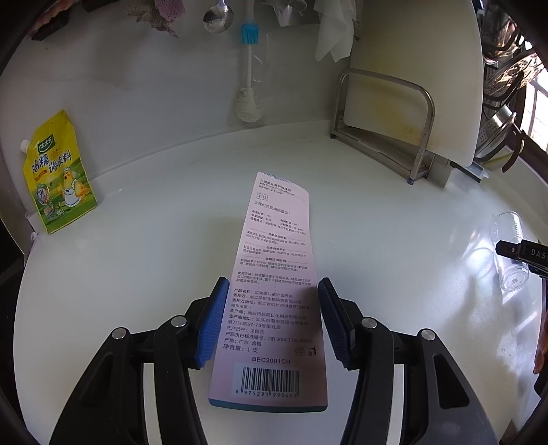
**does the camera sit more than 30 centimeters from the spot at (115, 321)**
no

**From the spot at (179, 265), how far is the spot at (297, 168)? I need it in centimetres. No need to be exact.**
22

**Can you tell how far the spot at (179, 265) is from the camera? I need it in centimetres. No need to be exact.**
18

